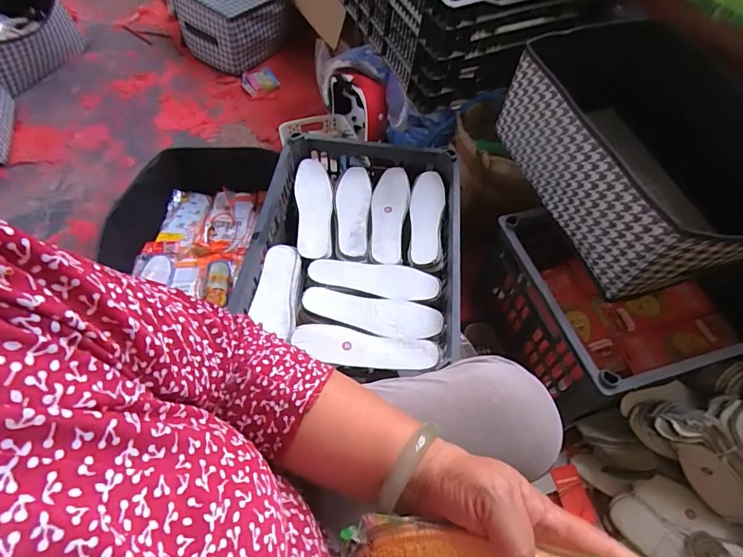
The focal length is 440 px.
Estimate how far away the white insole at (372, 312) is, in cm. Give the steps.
Opposite edges: (302, 302), (443, 326)
Physical span ≈ 23.2 cm
Span in the image = √((443 − 302)² + (326 − 302)²) = 143 px
Depth = focal length × physical span / span in the image = 440 × 23.2 / 143 = 71.4 cm
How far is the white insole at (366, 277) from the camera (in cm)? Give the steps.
Opposite edges: (307, 272), (441, 286)
Physical span ≈ 23.2 cm
Span in the image = √((441 − 307)² + (286 − 272)²) = 135 px
Depth = focal length × physical span / span in the image = 440 × 23.2 / 135 = 75.6 cm
